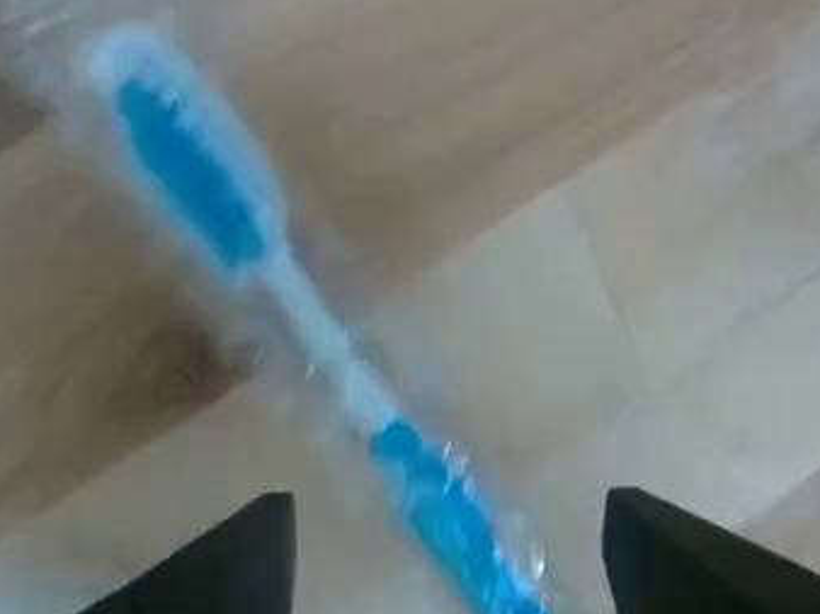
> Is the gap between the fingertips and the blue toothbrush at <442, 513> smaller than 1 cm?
No.
